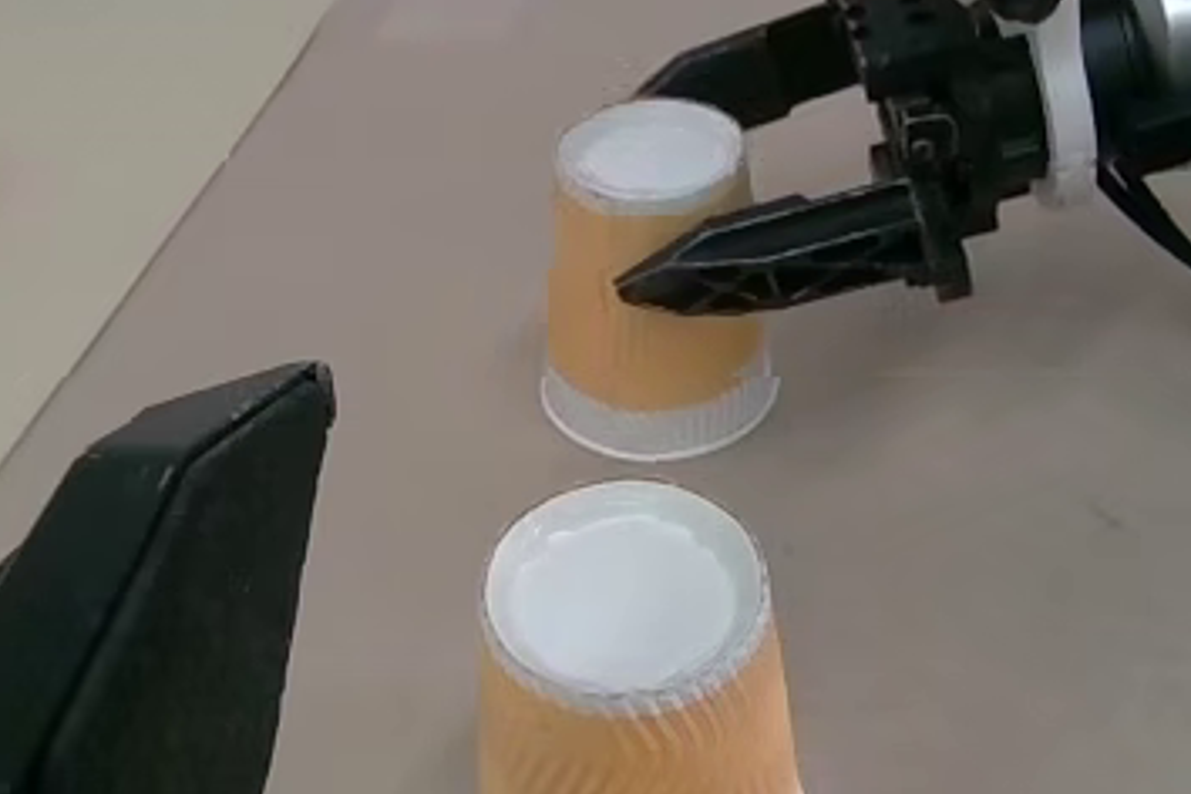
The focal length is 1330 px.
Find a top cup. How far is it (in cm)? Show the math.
Pixel: (644, 388)
Edge pixels: (659, 99), (659, 459)
Apparent span = 459 - 99 = 360 px
Real span: about 10.0 cm
Depth = focal length * real span / apparent span = 1330 * 10.0 / 360 = 36.9 cm
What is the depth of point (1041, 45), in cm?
31.8
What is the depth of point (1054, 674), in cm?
31.1
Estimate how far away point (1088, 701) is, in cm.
30.5
